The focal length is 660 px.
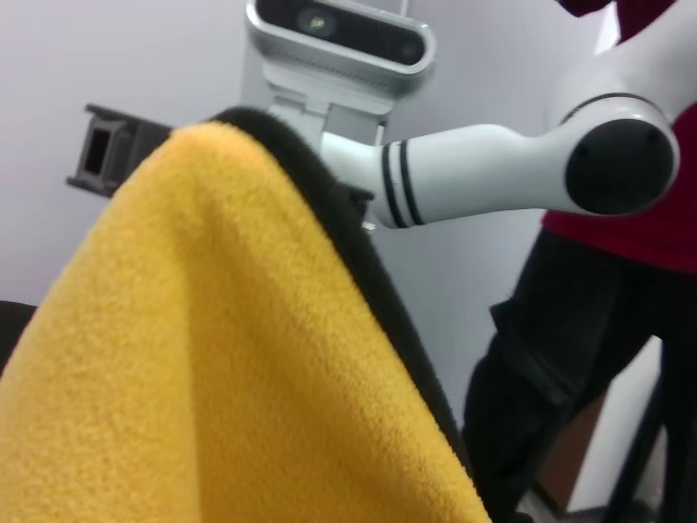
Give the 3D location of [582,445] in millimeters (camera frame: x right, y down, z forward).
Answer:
(587, 441, 1632)

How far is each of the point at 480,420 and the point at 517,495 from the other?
0.144 meters

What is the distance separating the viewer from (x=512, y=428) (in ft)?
3.066

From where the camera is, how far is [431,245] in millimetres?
1221

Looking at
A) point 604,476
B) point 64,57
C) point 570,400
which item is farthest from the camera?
point 604,476

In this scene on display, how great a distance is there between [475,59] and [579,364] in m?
0.556

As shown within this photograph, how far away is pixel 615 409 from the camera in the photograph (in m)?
1.578

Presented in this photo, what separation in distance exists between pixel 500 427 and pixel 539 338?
0.151 metres

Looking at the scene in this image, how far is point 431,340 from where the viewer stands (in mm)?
1303

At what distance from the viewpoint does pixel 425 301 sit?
126.1 cm

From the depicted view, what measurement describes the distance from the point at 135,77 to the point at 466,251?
0.749 m

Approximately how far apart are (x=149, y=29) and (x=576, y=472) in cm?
148.3

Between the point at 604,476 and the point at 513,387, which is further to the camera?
the point at 604,476

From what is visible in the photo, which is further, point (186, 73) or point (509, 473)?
point (509, 473)

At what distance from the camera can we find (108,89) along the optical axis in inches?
25.25

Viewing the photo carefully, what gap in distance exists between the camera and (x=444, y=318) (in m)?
1.283

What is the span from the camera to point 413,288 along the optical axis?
1248 millimetres

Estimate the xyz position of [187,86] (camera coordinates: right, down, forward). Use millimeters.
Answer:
(-150, -174, 651)

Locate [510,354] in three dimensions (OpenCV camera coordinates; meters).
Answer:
(0.231, 0.123, 0.909)

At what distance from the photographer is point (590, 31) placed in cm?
114.3

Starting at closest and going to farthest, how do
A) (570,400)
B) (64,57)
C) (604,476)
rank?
(64,57), (570,400), (604,476)

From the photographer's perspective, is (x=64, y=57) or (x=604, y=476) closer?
(x=64, y=57)

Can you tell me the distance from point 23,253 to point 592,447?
139.3cm
